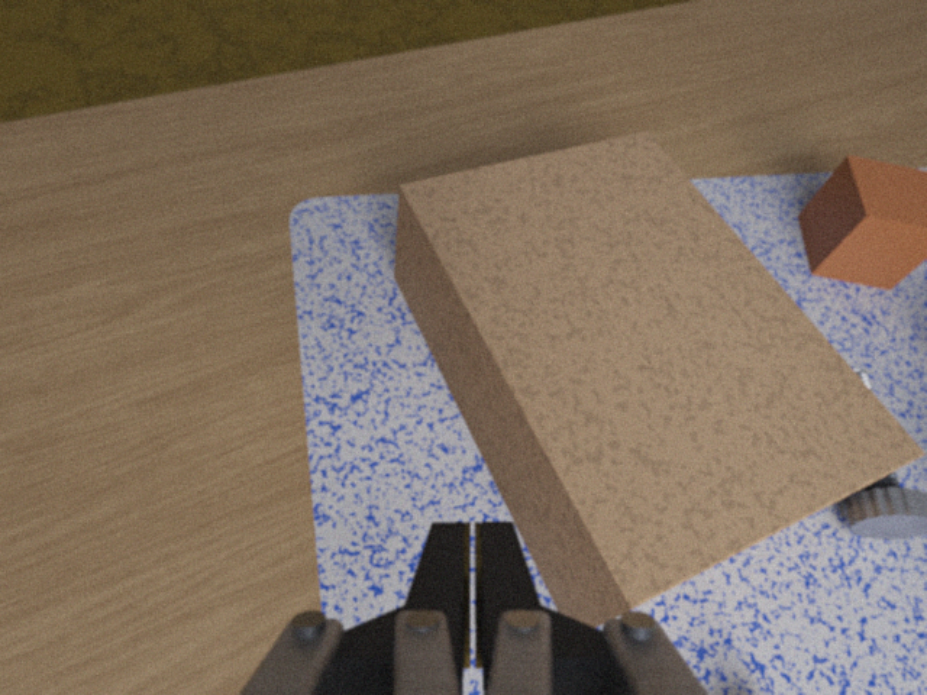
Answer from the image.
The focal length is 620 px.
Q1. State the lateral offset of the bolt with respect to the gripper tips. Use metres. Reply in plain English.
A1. 0.152 meters right, more or less.

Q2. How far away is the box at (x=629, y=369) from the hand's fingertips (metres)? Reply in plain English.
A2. Approximately 0.099 meters.

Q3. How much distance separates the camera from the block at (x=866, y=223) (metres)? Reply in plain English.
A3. Somewhere near 0.288 meters.

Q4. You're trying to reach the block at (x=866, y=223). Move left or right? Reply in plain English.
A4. Right!

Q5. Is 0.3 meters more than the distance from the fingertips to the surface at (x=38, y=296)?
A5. Yes.

